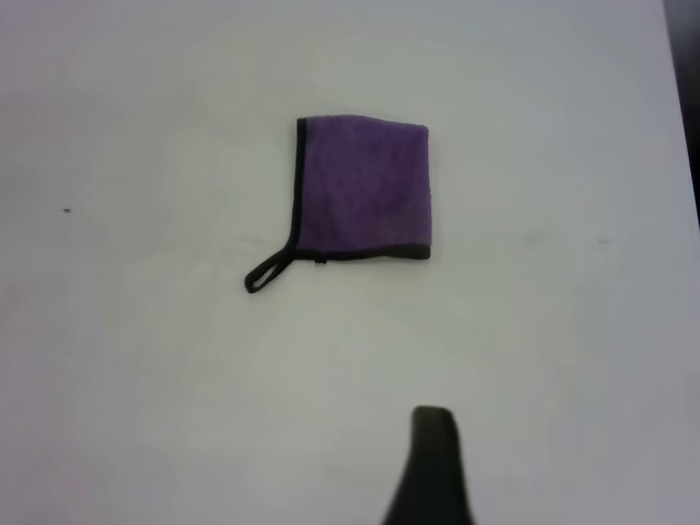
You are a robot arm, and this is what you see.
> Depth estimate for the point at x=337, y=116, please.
571 mm
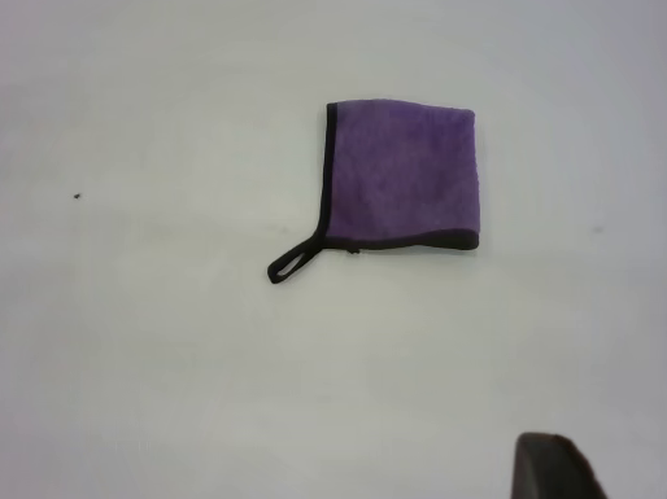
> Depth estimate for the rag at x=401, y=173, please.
569 mm
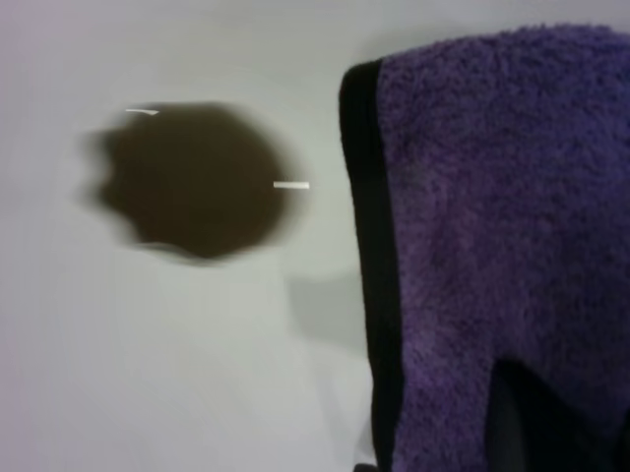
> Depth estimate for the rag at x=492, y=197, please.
109 mm
